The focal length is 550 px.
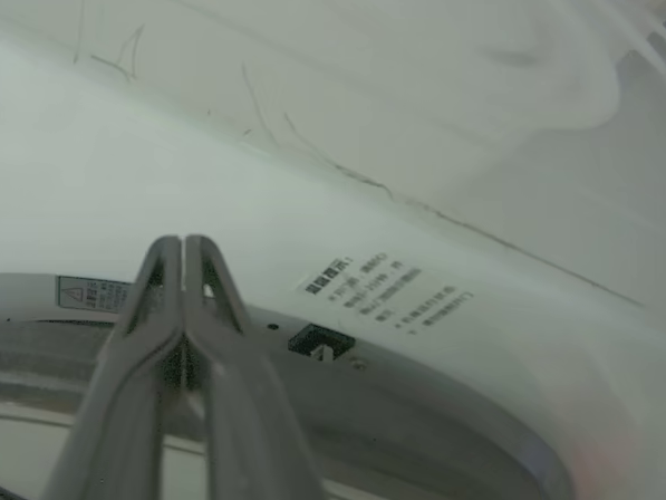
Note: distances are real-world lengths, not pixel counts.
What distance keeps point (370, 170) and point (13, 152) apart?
112 mm

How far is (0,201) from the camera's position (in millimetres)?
161

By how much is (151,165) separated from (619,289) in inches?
6.42

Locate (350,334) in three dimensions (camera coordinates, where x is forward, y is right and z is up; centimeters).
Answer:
(21.5, 0.5, -3.1)

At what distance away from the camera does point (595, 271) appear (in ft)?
0.696

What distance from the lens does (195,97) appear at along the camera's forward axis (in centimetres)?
15.4

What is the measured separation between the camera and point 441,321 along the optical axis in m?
0.210

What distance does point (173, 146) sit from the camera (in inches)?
5.92

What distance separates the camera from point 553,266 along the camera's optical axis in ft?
0.668

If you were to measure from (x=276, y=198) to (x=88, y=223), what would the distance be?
63mm

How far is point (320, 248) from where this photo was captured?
0.592 ft

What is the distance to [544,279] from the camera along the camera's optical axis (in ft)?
0.661

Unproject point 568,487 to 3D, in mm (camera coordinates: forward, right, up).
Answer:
(307, 109, -114)

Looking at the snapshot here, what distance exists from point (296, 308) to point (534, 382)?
0.324 feet

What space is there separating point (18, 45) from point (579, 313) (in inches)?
7.72

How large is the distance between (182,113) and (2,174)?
2.48 inches

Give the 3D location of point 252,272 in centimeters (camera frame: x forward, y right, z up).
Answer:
(18.6, -2.7, -0.8)

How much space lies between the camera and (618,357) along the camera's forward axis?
0.230m
